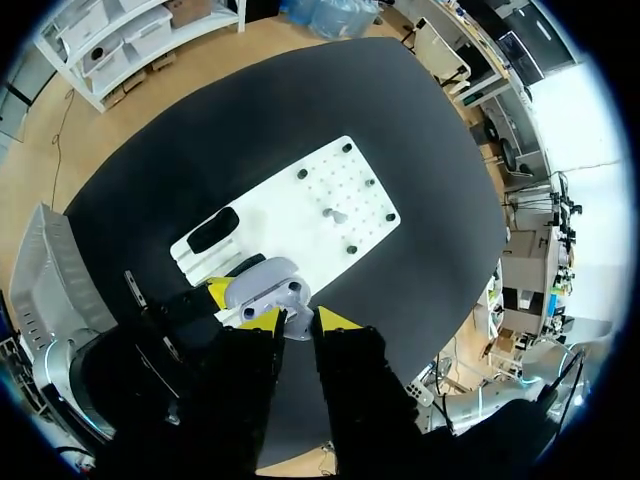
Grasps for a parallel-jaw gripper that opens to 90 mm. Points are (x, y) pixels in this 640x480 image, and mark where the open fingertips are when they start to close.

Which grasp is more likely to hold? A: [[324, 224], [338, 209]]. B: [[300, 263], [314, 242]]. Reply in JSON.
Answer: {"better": "A", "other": "misses"}

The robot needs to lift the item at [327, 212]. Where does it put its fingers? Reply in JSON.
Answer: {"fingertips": [[323, 228], [338, 206]]}

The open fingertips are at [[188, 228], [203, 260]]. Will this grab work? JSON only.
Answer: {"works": true}

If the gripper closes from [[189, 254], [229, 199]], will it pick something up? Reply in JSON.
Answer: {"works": true}

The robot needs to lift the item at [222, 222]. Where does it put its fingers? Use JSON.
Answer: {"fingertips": [[185, 244], [246, 217]]}

